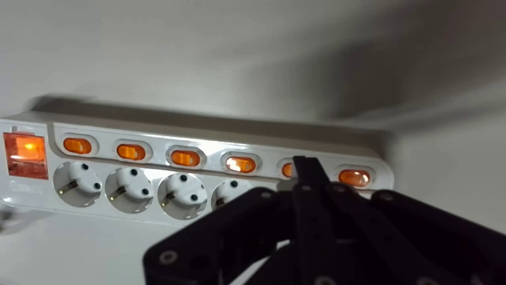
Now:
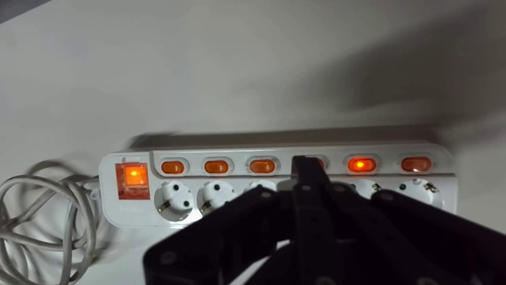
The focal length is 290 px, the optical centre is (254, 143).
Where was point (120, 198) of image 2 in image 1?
[10, 173]
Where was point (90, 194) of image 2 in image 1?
out of view
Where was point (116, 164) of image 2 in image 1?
[5, 133]
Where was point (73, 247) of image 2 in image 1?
out of view
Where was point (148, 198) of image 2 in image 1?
[45, 177]
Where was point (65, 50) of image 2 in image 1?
out of view
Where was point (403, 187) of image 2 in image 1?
hidden
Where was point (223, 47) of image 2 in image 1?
out of view
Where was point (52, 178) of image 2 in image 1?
out of view
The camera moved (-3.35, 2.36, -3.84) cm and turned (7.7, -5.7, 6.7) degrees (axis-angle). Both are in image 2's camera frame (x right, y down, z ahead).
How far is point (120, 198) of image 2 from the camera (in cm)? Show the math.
In image 1: (10, 173)
Lens distortion: small
With the camera's turn undone = (10, 173) rotated by (-7.7, 5.7, -6.7) degrees = (57, 235)
Shift in x = 57 − 120 = -63 px
Pixels from centre = 57 − 254 = -197 px
Depth = (focal length × move right − pixels from centre × move ahead) ÷ shift = (290 × (-3.35) − (-197) × (-3.84)) ÷ (-63) = (-971.5 − 756.48) ÷ (-63) = -1727.98 ÷ (-63) = 27.4 cm
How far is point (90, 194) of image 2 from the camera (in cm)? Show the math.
In image 1: out of view, so can't triangulate
Depth by eye ≈ 32.1 cm
